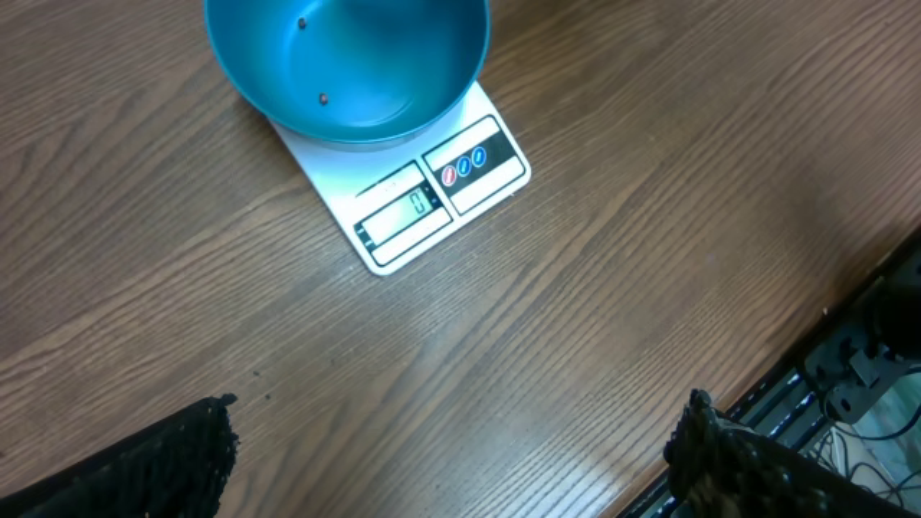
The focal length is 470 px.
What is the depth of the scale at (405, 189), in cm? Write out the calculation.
Real size ≈ 15.2 cm
Opposite edges: (325, 205), (487, 98)
Size in the image = √((487 - 325)² + (205 - 98)²) = 194 px
Distance from the camera = focal length · real size / size in the image = 470 · 15.2 / 194 = 36.8 cm
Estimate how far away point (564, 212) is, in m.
0.396
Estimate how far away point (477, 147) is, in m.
0.369
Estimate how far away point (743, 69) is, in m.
0.444
